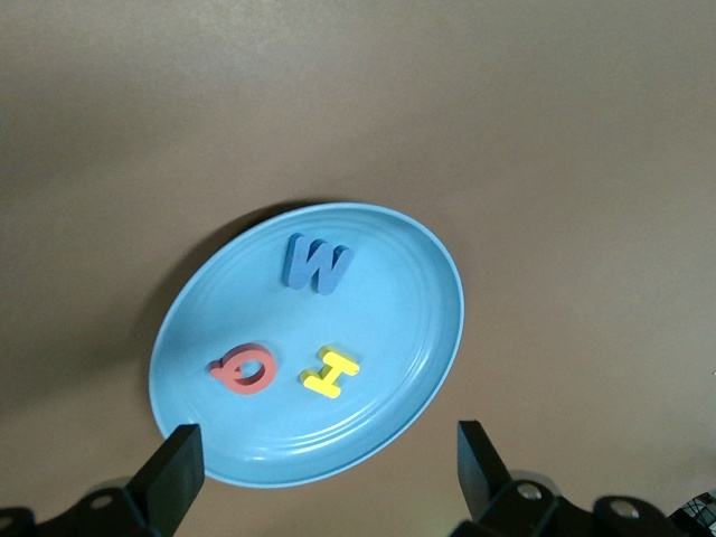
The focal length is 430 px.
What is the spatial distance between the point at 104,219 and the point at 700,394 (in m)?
0.746

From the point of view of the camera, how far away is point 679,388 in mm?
564

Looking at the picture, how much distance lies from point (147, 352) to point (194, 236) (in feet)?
0.235

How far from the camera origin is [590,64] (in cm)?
28.6

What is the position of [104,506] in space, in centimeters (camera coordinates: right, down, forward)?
(-6.0, 5.5, 10.1)

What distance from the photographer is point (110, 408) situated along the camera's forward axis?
240 mm

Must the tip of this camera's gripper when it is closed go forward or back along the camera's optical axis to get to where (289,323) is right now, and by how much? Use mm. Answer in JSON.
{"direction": "forward", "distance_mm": 99}

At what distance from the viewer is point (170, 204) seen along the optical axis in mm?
211

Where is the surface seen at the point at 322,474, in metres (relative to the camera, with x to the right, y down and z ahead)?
(-0.026, 0.142, 0.299)

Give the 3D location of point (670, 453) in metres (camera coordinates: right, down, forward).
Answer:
(0.469, 0.277, 0.648)

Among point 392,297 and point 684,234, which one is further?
point 684,234

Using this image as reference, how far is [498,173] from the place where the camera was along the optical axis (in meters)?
0.290

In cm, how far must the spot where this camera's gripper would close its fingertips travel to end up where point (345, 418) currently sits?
15.2

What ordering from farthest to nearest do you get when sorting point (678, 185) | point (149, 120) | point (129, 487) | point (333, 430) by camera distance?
point (678, 185) → point (333, 430) → point (149, 120) → point (129, 487)

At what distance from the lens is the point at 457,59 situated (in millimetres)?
245

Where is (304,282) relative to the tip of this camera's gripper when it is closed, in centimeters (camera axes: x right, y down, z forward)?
(-2.1, -5.3, 8.5)

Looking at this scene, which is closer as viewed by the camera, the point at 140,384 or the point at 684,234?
the point at 140,384

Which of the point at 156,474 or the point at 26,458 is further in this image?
the point at 26,458

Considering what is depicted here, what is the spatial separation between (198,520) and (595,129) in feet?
1.308

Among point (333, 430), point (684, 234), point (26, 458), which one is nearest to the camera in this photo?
point (26, 458)

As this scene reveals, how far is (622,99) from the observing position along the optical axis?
31.1 cm

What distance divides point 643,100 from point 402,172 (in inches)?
8.21

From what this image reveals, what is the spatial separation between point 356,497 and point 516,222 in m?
0.262

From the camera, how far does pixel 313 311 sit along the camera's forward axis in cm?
26.7

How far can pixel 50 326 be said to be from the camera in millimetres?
211

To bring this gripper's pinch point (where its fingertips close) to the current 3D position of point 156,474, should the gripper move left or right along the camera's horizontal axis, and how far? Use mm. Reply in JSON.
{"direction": "left", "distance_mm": 44}

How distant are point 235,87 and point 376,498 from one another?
1.130ft
